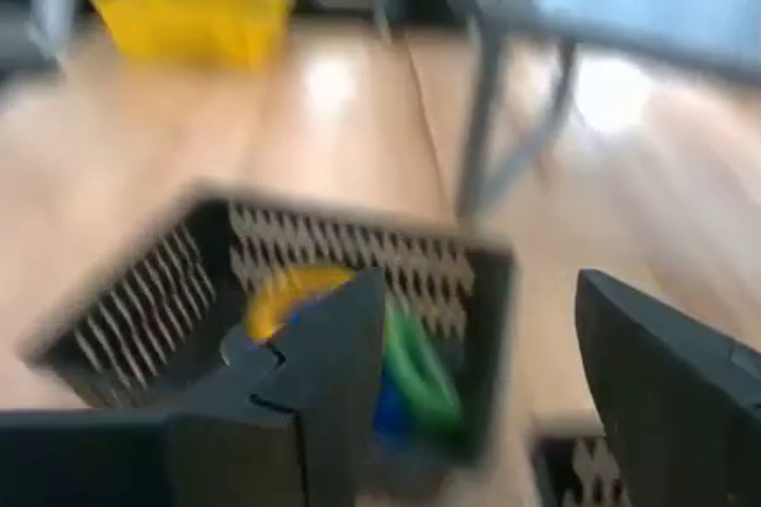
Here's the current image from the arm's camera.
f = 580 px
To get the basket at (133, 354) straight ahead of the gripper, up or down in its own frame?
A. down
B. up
A.
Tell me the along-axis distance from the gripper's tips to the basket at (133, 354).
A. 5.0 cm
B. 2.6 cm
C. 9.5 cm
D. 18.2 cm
C.
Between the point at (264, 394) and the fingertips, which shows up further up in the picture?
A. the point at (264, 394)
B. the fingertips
B.
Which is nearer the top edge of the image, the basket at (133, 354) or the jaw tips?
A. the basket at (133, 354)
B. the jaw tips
B.
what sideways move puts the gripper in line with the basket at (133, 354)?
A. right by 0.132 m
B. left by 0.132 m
B.
